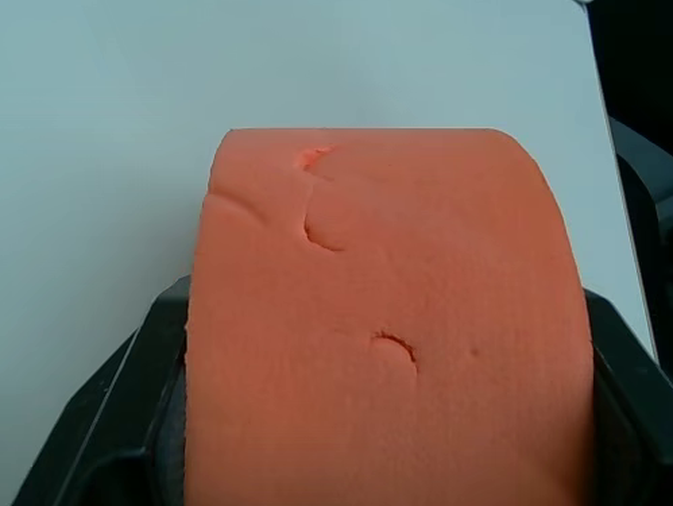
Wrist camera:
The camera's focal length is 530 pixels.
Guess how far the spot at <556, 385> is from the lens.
6 centimeters
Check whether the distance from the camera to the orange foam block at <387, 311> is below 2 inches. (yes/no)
no
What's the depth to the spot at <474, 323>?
6 centimeters
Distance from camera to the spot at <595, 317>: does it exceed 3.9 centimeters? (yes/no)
yes
